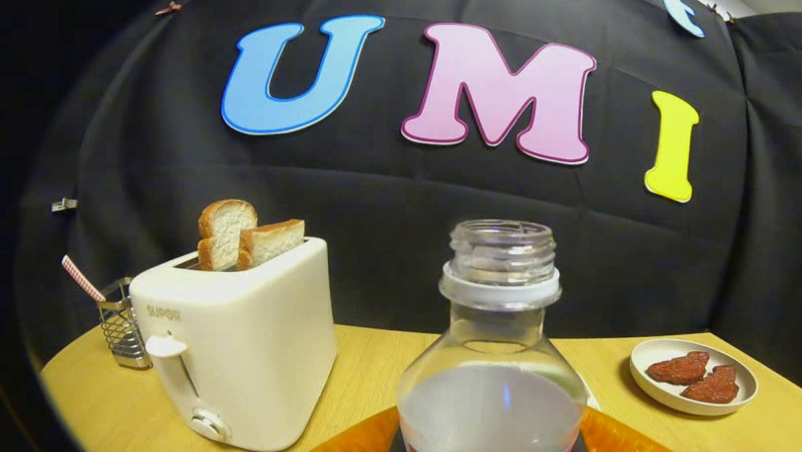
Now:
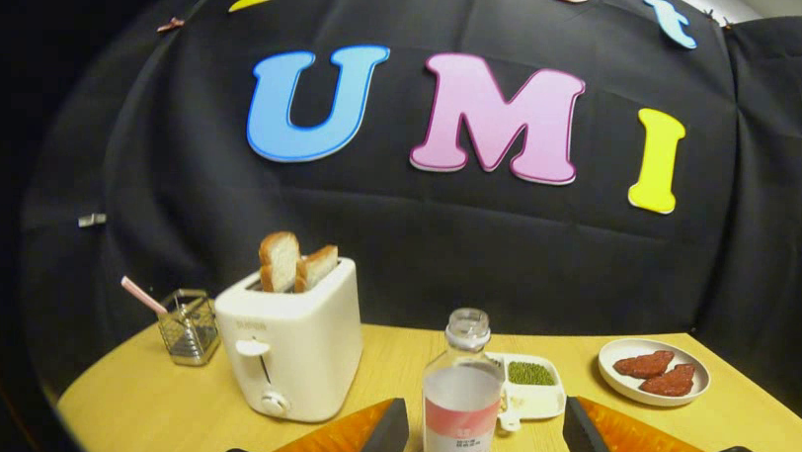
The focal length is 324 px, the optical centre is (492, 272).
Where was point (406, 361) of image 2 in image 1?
[391, 373]
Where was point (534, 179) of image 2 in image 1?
[543, 157]
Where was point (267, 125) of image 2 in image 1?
[244, 97]
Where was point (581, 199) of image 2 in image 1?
[594, 182]
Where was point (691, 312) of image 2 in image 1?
[707, 310]
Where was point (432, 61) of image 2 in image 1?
[430, 30]
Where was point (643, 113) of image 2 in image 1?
[656, 95]
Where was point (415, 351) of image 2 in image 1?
[402, 359]
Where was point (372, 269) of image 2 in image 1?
[357, 260]
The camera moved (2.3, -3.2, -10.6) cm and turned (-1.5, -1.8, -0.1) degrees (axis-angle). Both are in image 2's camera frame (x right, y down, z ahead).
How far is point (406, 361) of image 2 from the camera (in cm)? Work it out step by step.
Match in image 1: (391, 373)
Lens distortion: too large to triangulate
Depth ≈ 47.4 cm
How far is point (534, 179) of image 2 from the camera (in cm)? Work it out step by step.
Match in image 1: (543, 157)
Lens distortion: too large to triangulate
Depth ≈ 65.2 cm
